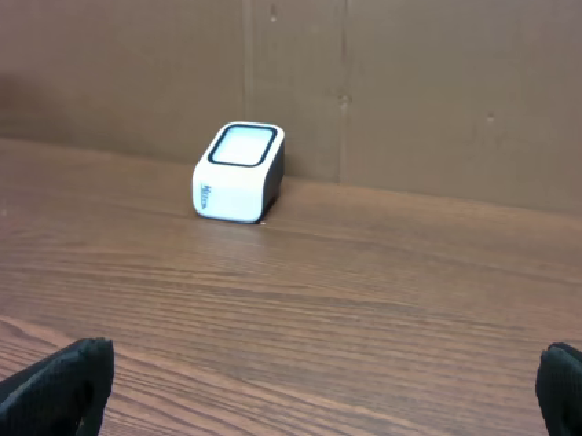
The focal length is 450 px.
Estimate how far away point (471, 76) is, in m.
0.545
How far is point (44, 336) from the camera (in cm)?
35.5
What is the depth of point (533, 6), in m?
0.497
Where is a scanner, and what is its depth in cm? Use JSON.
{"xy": [241, 172], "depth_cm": 51.7}
